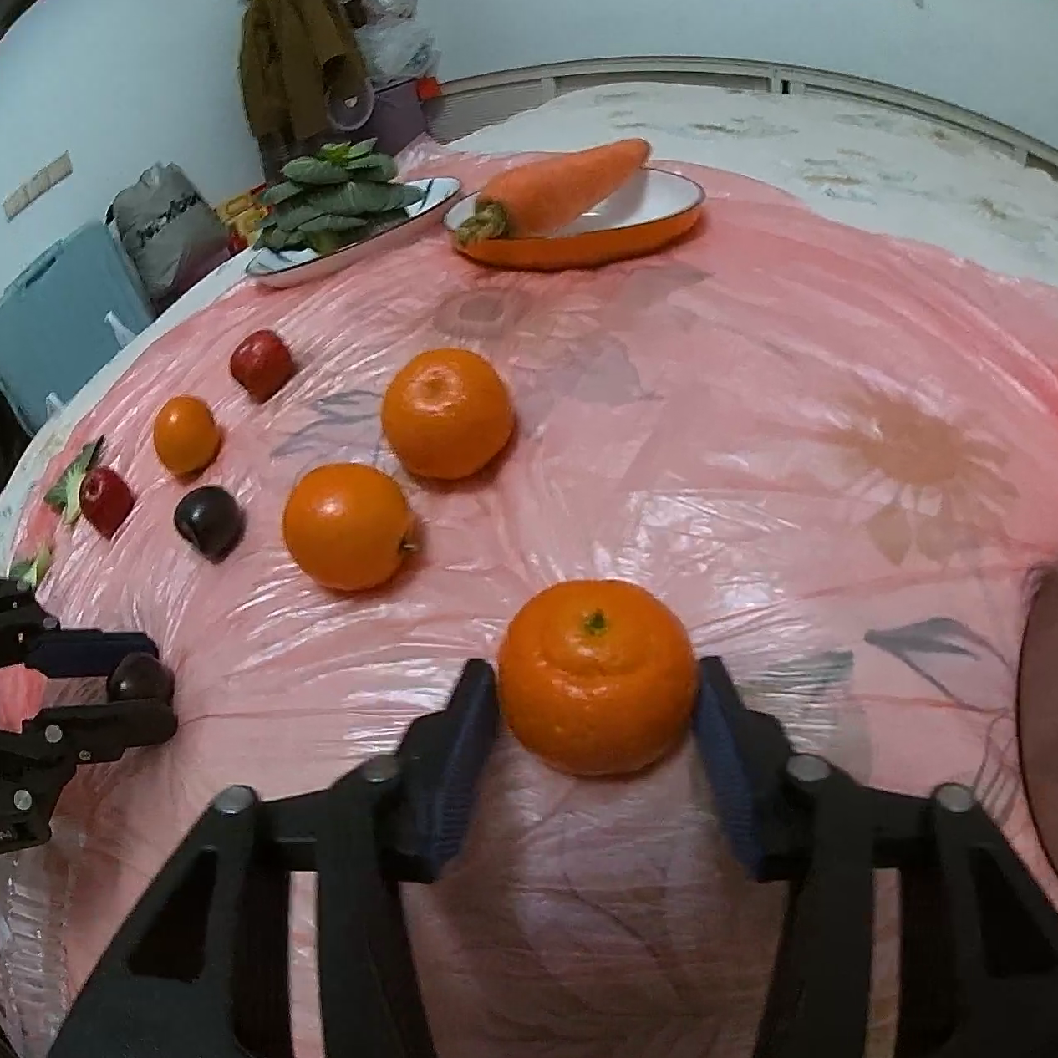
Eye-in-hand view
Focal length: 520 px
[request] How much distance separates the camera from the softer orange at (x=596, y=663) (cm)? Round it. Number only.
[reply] 10
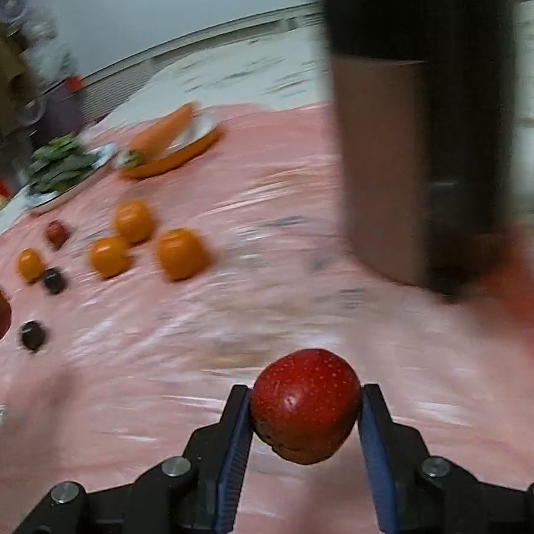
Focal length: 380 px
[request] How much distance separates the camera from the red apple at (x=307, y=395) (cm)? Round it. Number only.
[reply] 10
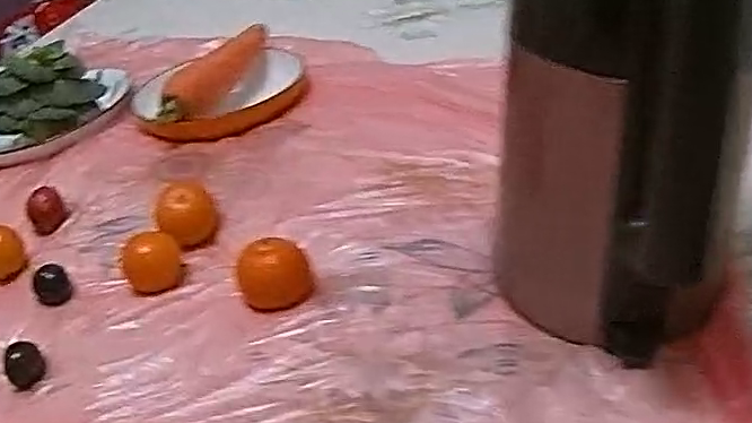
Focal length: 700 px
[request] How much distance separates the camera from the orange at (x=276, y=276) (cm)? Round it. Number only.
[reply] 38
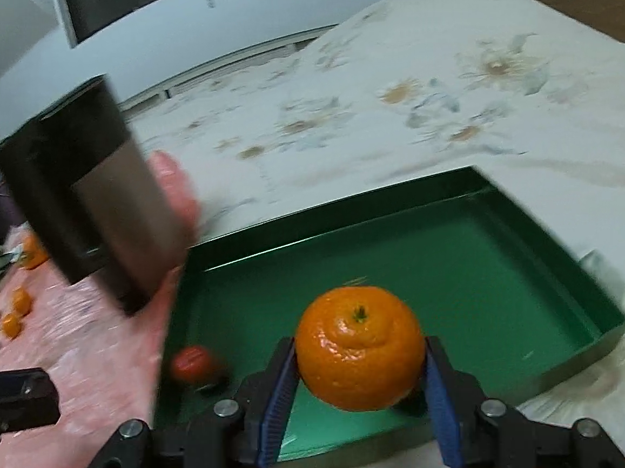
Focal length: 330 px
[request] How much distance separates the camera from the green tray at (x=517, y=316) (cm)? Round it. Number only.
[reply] 21
